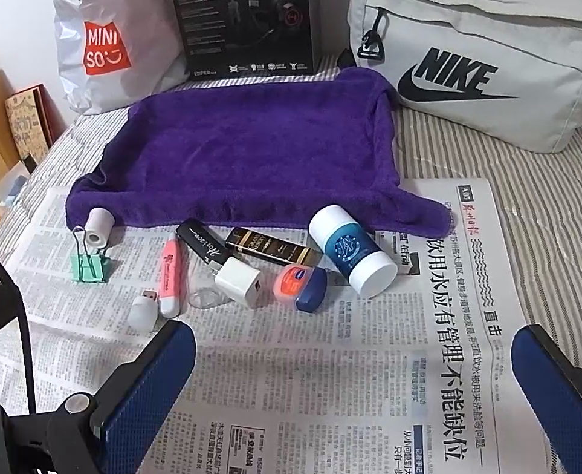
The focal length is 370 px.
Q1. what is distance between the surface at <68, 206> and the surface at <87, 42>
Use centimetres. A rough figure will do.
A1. Around 28 cm.

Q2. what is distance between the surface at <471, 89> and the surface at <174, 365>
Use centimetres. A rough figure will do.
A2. Around 40 cm.

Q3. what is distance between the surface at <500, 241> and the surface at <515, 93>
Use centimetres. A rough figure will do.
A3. Around 17 cm.

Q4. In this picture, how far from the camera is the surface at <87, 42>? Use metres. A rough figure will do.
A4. Close to 0.46 m.

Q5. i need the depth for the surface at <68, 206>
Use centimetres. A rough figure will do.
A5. Around 37 cm.

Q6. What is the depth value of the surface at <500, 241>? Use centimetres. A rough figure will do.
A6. Depth: 29 cm.

